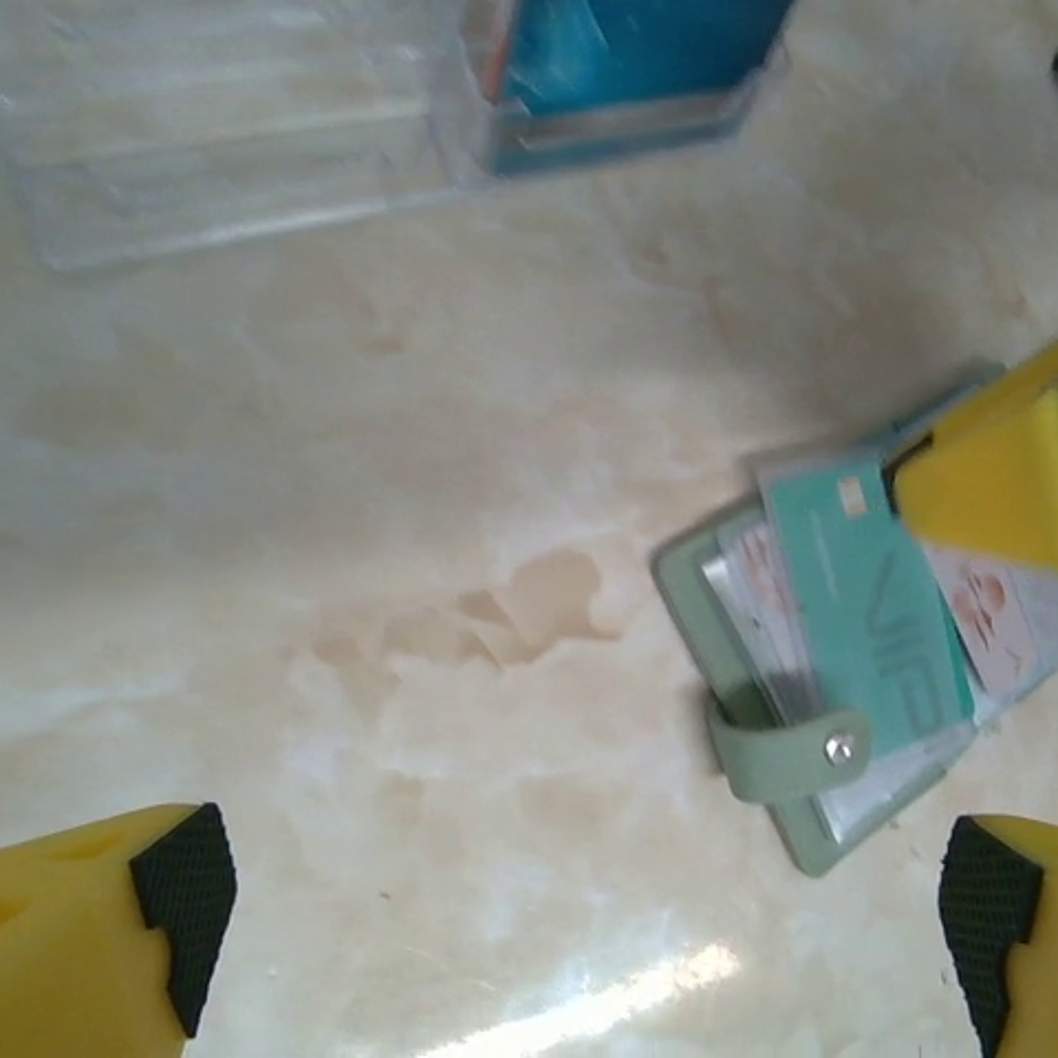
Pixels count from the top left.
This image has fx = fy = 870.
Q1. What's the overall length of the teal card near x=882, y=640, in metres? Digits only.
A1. 0.09

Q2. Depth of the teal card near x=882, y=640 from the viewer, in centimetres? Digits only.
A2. 26

